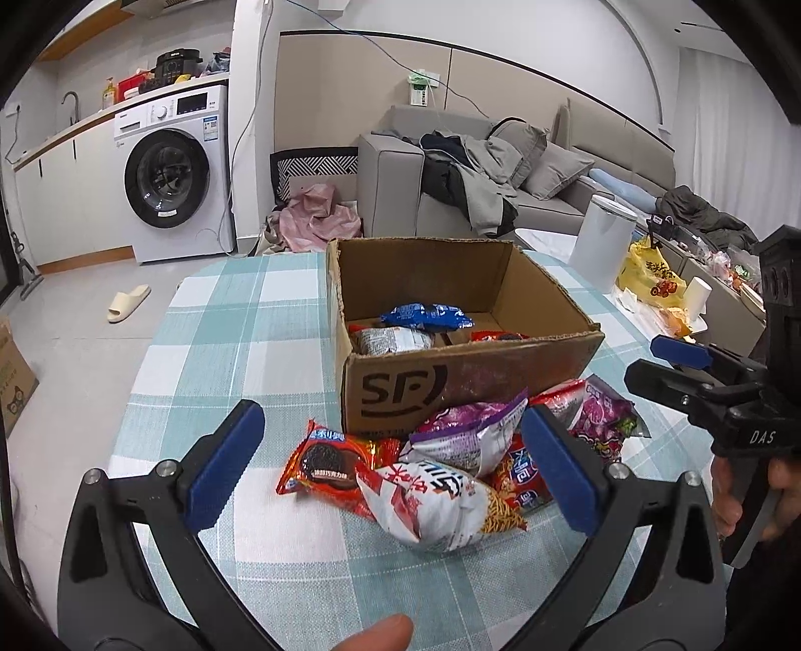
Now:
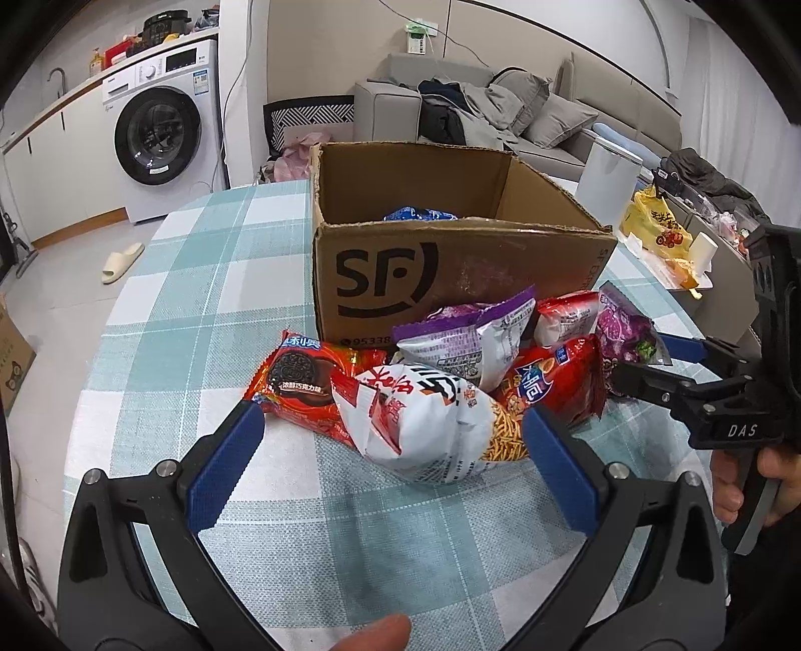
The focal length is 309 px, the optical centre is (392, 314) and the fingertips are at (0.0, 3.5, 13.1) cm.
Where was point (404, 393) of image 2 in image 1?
[420, 492]
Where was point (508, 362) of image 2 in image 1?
[503, 453]
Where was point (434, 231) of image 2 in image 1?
[445, 357]
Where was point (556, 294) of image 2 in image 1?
[547, 387]
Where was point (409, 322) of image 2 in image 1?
[422, 426]
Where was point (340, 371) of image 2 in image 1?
[363, 463]
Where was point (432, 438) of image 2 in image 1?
[442, 525]
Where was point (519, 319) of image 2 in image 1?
[513, 419]
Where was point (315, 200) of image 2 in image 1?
[339, 313]
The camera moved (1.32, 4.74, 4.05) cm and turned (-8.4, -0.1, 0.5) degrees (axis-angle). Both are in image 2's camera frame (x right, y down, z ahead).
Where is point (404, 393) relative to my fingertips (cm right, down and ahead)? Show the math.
Match in image 1: (420, 492)
Lens distortion: too large to triangulate
Depth by eye ≈ 14.2 cm
Right of the camera = (x - centre x) × depth / focal length = (404 - 392) × 14.2 / 309 = 0.6 cm
Down from the camera = (y - centre y) × depth / focal length = (393 - 314) × 14.2 / 309 = 3.6 cm
Offset = (right, down, depth) - fingertips = (0.6, 3.6, 14.2) - (0.0, 3.5, 13.1) = (0.6, 0.1, 1.1) cm
If I closed now, would that point be between the fingertips? maybe
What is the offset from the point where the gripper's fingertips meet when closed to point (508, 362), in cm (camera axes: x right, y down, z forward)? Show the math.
Match in image 1: (503, 453)
Lens distortion: too large to triangulate
Depth by eye ≈ 19.6 cm
Right of the camera ≈ 7.9 cm
Down from the camera ≈ 3.2 cm
Offset = (right, down, depth) - fingertips = (7.9, 3.2, 19.6) - (0.0, 3.5, 13.1) = (7.9, -0.3, 6.5) cm
If I closed now, would that point be between the fingertips? no
